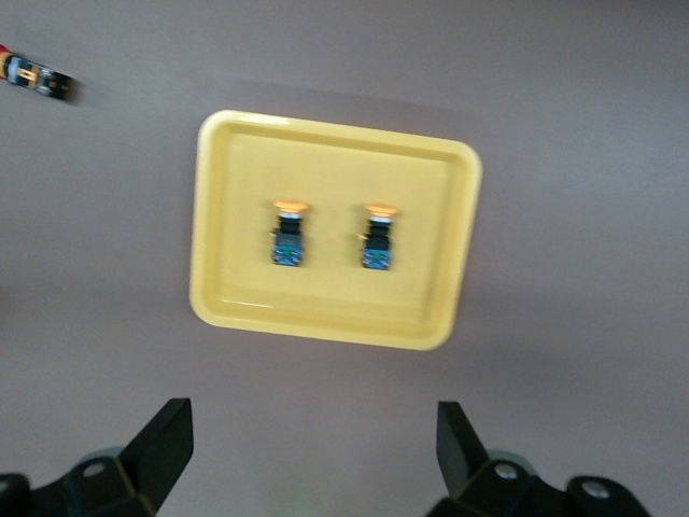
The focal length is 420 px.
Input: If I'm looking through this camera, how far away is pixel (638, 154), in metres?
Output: Maybe 0.513 metres.
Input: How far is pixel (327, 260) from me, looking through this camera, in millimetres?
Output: Roughly 542 millimetres.
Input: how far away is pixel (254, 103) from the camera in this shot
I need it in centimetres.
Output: Pixel (254, 103) sits about 50.2 centimetres away.
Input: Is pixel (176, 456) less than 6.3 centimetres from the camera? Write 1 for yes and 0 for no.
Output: 0
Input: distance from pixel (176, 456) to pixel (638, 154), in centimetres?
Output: They're about 59.8 centimetres apart.
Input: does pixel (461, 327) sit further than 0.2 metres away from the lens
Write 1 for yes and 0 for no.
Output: 1
